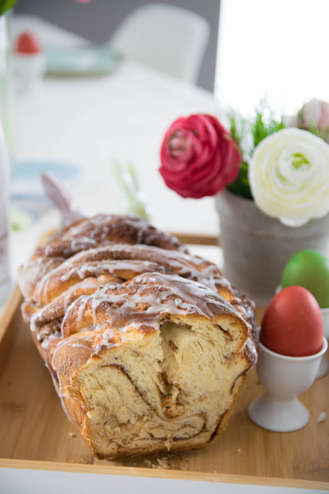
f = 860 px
- length (the white ceramic egg cup at column 284, row 389): 7.2 centimeters
- the red easter egg at column 293, row 323 grasp width: 4.1 centimeters
- the red easter egg at column 293, row 323 camera distance: 57.2 centimeters
